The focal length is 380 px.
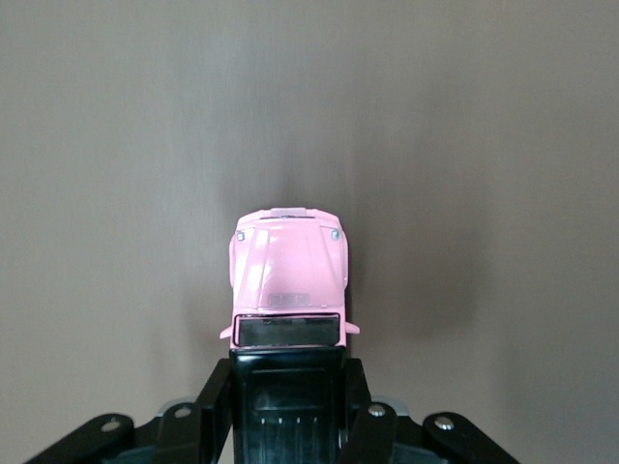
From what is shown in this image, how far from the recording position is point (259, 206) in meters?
0.176

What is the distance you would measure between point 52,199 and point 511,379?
0.239m

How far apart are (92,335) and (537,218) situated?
22.3 centimetres

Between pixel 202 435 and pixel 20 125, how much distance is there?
160mm

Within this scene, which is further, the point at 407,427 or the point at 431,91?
the point at 431,91

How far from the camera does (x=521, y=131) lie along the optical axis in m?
0.179

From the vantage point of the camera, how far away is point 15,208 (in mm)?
172

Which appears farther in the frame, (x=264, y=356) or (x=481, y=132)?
(x=481, y=132)

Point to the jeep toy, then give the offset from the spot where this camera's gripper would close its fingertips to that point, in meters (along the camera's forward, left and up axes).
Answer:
(289, 266), offset (-0.017, -0.001, 0.050)

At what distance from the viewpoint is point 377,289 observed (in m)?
0.182

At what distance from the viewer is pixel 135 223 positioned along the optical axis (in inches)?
6.88

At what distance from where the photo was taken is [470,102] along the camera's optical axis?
6.98 inches

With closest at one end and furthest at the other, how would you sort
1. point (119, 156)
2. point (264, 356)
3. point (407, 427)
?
point (407, 427), point (264, 356), point (119, 156)

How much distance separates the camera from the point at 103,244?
175mm

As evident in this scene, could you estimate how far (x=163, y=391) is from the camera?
182mm

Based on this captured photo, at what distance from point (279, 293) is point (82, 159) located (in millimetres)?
112

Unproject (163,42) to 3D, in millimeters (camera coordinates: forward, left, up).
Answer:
(169, 68, 88)

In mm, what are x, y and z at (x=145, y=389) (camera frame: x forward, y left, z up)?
(181, 81, -74)
